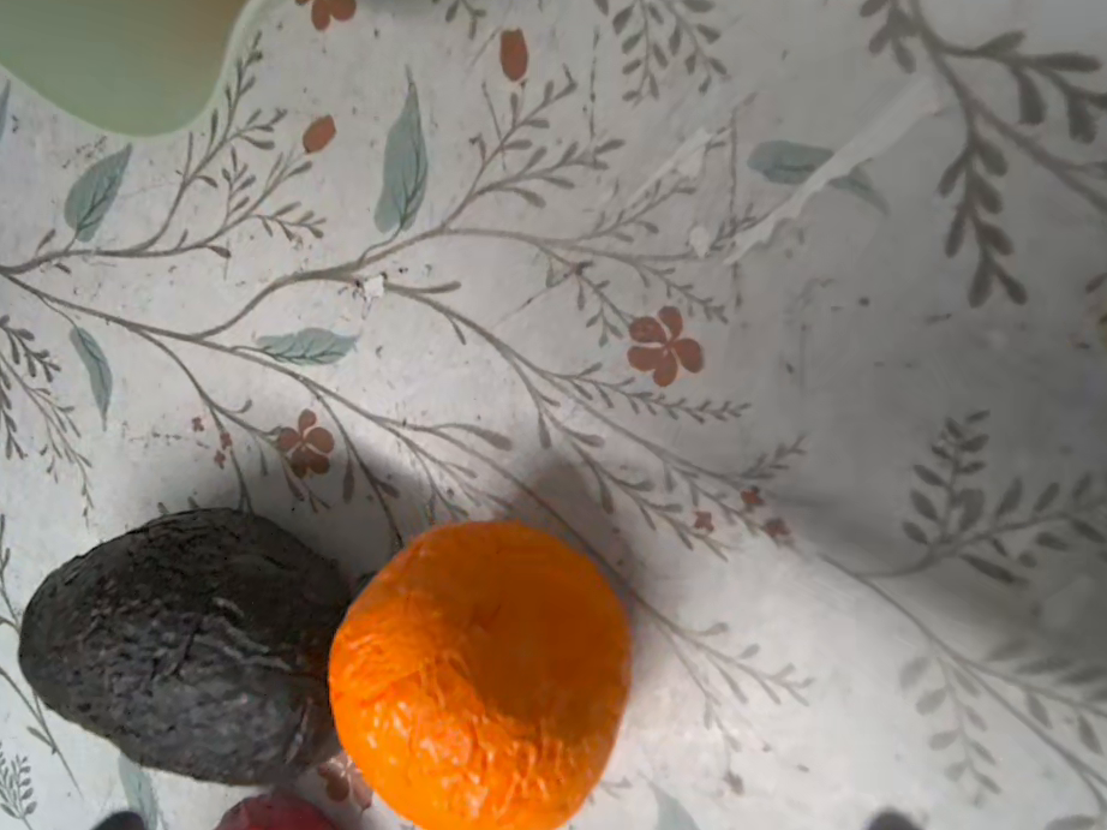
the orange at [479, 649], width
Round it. Approximately 5 cm.
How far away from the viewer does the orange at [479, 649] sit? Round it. The camera is 13 cm from the orange at [479, 649].
